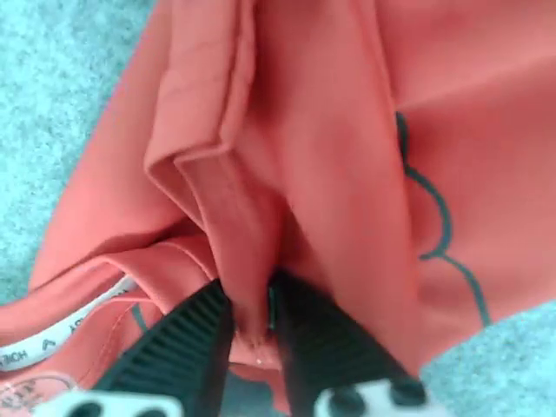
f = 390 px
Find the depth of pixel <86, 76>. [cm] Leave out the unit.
13.8
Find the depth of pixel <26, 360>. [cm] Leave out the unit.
15.8
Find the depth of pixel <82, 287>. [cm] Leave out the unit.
14.7
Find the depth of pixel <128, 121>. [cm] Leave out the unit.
12.9
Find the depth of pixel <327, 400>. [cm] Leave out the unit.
7.4
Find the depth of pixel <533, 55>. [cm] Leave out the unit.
11.6
